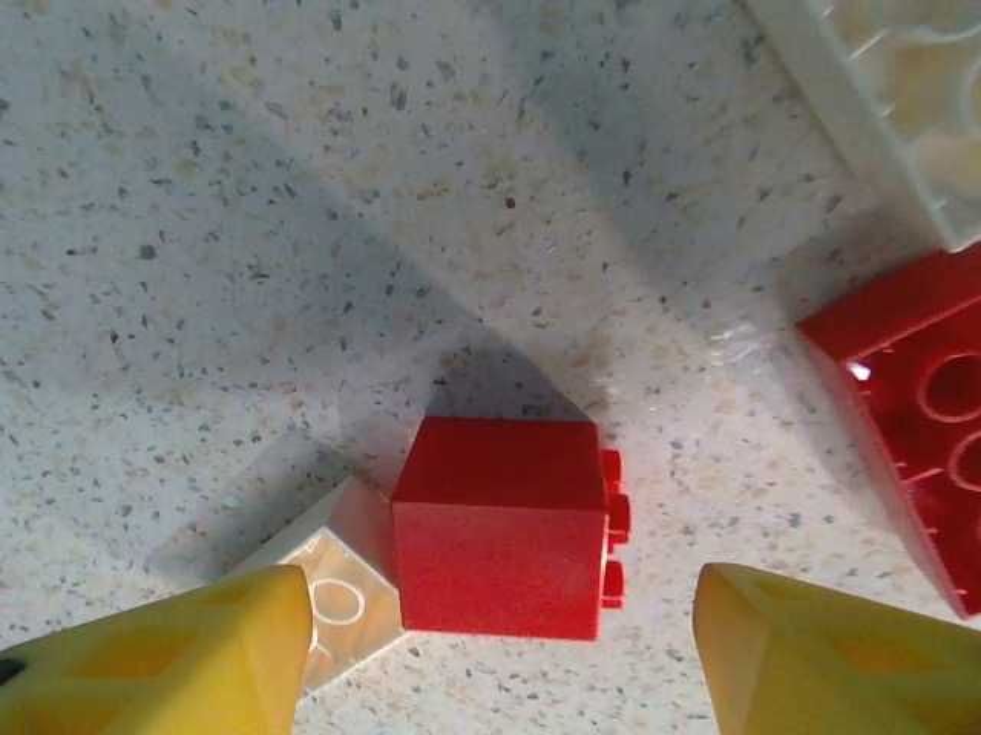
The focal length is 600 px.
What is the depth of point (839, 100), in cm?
9.0
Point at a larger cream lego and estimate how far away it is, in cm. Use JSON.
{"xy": [889, 107], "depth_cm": 8.3}
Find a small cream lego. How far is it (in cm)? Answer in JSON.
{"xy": [337, 590], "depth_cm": 12.8}
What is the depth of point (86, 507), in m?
0.154
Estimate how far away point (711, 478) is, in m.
0.133
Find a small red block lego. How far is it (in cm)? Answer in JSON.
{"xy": [498, 529], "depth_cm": 10.7}
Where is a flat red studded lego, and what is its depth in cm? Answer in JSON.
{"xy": [920, 429], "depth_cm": 10.4}
